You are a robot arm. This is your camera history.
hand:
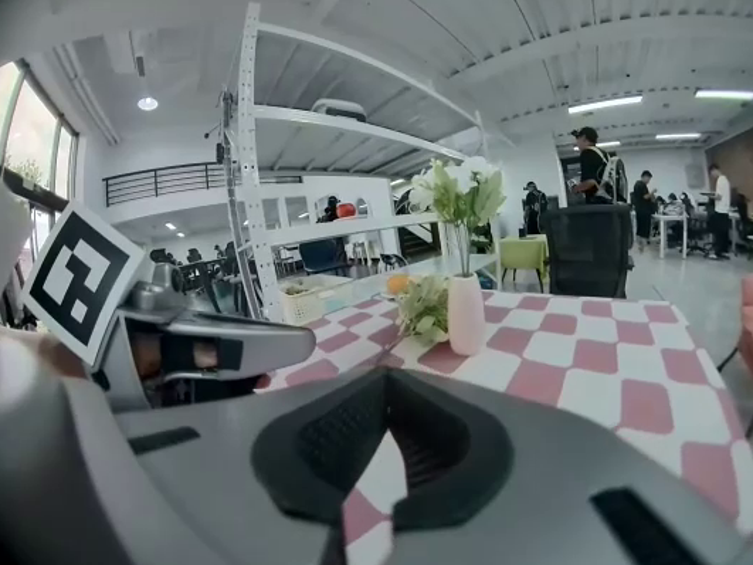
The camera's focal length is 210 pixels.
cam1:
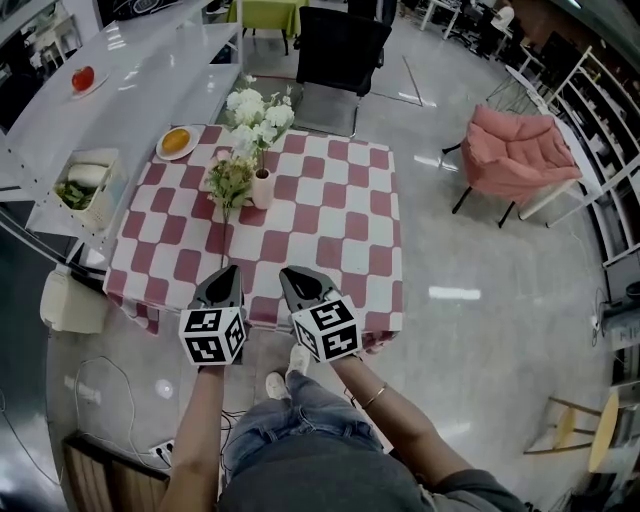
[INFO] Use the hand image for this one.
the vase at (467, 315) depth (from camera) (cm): 30.0
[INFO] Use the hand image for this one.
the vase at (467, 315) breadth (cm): 5.4
